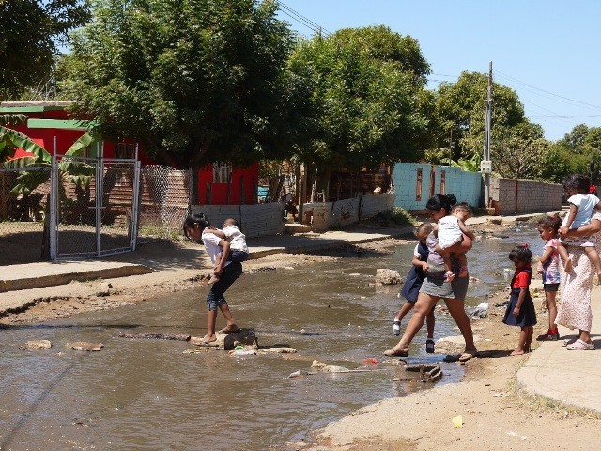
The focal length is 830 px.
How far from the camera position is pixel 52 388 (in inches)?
307

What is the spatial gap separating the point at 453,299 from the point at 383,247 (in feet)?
58.7

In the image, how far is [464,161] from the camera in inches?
2100

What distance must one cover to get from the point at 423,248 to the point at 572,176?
1.81 metres

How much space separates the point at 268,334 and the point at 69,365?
117 inches

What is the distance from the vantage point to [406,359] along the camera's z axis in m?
9.30

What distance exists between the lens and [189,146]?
74.1ft

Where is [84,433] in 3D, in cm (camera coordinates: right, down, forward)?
(-170, 163, 648)

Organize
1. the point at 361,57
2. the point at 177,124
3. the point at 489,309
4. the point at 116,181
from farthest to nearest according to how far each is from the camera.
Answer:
the point at 361,57, the point at 116,181, the point at 177,124, the point at 489,309

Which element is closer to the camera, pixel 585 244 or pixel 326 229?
pixel 585 244

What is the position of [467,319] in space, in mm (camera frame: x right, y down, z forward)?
(1810, 1025, 8992)

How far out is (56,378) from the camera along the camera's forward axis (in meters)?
8.23

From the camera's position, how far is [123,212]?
24078 mm

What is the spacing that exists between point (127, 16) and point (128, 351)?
14.0 metres

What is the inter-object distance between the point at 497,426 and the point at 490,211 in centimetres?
4274

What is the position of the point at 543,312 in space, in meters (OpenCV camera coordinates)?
(3.67, 1.31, 12.51)

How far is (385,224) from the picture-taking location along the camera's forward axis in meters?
33.7

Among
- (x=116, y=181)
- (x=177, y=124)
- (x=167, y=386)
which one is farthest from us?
(x=116, y=181)

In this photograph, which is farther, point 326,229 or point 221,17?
point 326,229

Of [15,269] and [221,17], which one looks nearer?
[15,269]

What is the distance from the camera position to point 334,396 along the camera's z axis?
7.79 metres

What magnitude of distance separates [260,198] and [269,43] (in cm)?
1190

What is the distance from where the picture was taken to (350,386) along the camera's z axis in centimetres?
813
